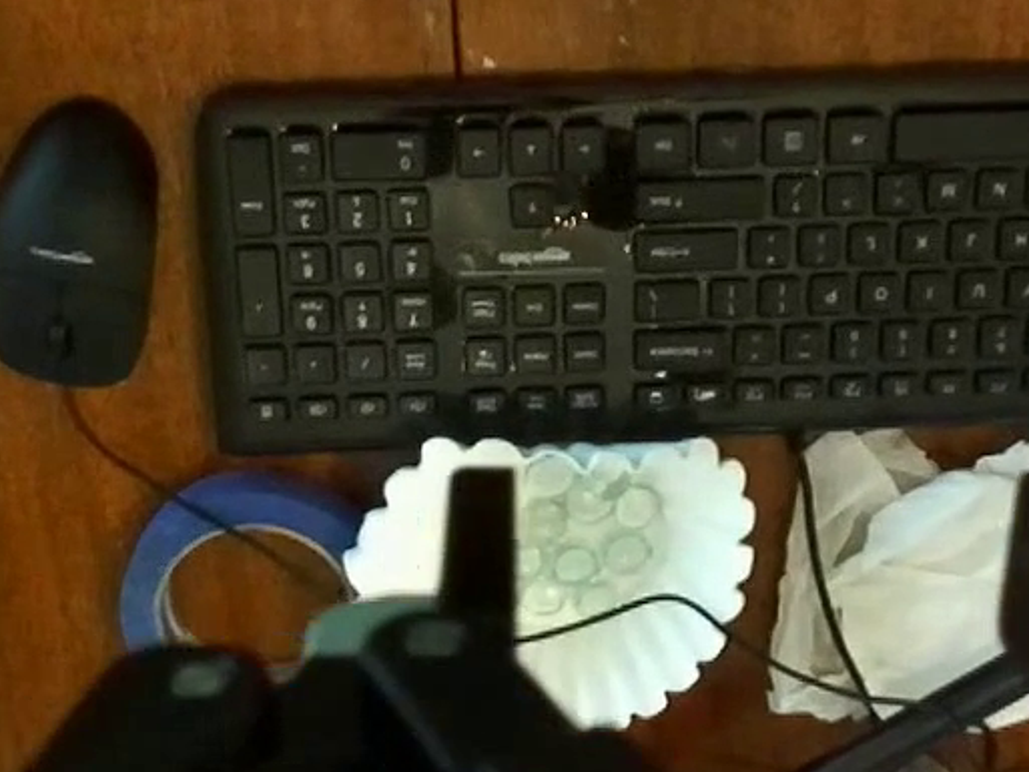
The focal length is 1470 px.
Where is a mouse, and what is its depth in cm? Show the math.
Location: (73, 247)
Edge pixels: (71, 101), (71, 388)
Size in pixels = 388 - 101 = 287 px
Real size: about 10.6 cm
Depth = focal length * real size / size in pixels = 1470 * 10.6 / 287 = 54.3 cm
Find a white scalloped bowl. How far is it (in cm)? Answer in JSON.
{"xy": [638, 630], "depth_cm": 57.3}
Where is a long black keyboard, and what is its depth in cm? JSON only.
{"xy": [803, 247], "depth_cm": 54.9}
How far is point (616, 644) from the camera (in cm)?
57.6
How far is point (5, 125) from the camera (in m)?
0.541
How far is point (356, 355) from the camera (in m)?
0.555
